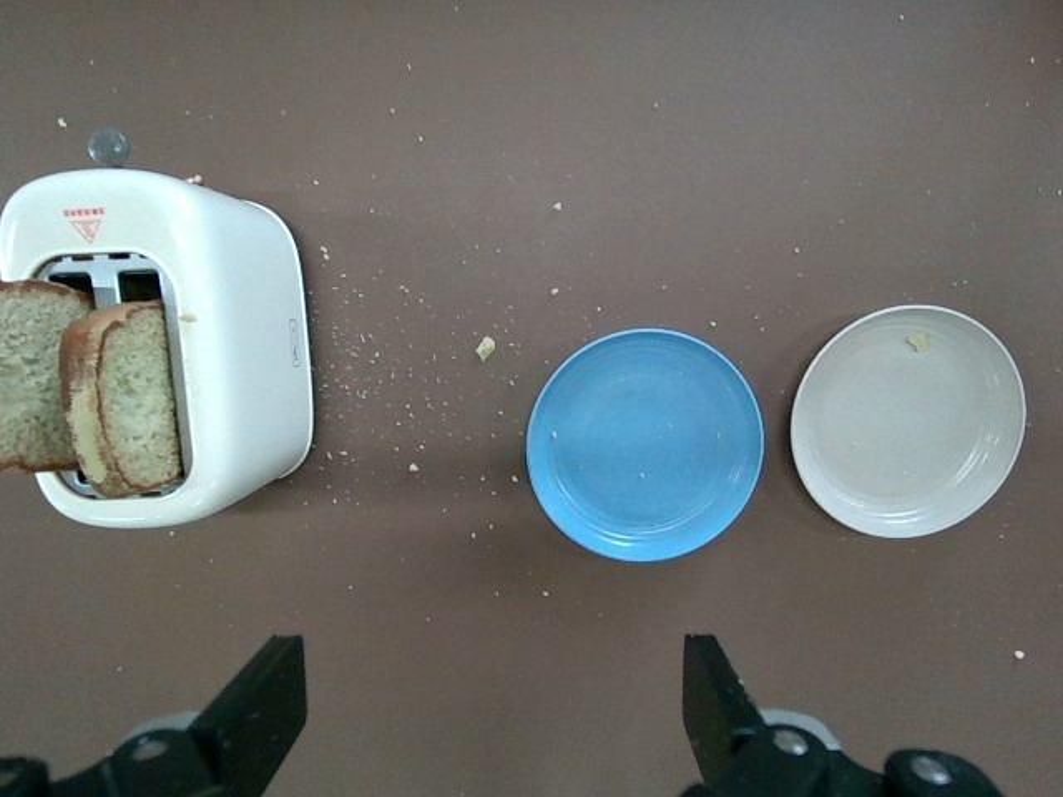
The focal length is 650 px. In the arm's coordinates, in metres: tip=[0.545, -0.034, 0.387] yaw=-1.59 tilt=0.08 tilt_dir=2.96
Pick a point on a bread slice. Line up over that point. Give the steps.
Bread slice: pixel (39, 308)
Where the gripper would land: (531, 402)
Error right in the picture ≈ -0.271 m
Error up in the picture ≈ 0.090 m
Picture right, in the arm's axes = (cos(yaw), sin(yaw)) = (cos(-1.59), sin(-1.59)) = (-0.019, -1.000)
Picture up, in the arm's axes = (-sin(yaw), cos(yaw)) = (1.000, -0.019)
Move = error right × picture right + error up × picture up = -0.271 × (-0.019, -1.000) + 0.090 × (1.000, -0.019) = (0.095, 0.269) m
New position = tip + move = (0.545, -0.034) + (0.095, 0.269) = (0.640, 0.235) m
Length of the move = √(0.095² + 0.269²) = 0.285 m
Lined up before the move (within 0.02 m)? 0.285 ≥ 0.02, so no
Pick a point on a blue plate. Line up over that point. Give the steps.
Blue plate: pixel (643, 430)
Where the gripper would land: (531, 402)
Error right in the picture ≈ 0.096 m
Error up in the picture ≈ -0.026 m
Picture right, in the arm's axes = (cos(yaw), sin(yaw)) = (cos(-1.59), sin(-1.59)) = (-0.019, -1.000)
Picture up, in the arm's axes = (-sin(yaw), cos(yaw)) = (1.000, -0.019)
Move = error right × picture right + error up × picture up = 0.096 × (-0.019, -1.000) + (-0.026) × (1.000, -0.019) = (-0.028, -0.096) m
New position = tip + move = (0.545, -0.034) + (-0.028, -0.096) = (0.517, -0.130) m
Length of the move = √((-0.028)² + (-0.096)²) = 0.100 m
Lined up before the move (within 0.02 m)? 0.100 ≥ 0.02, so no
